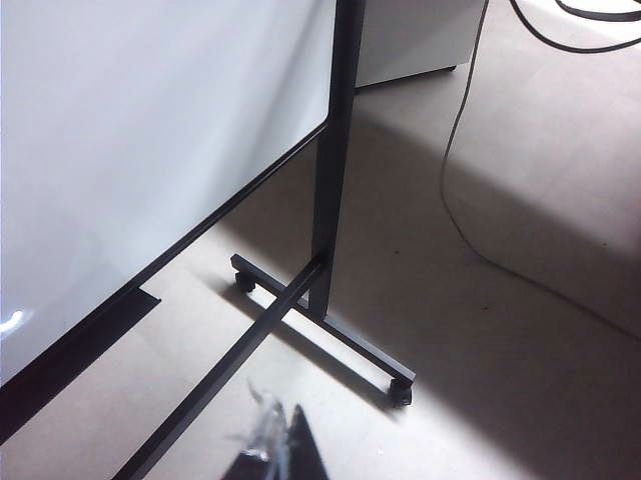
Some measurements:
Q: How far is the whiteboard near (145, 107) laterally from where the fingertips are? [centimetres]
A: 12.7 to the left
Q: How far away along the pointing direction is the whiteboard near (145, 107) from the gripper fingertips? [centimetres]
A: 27.1
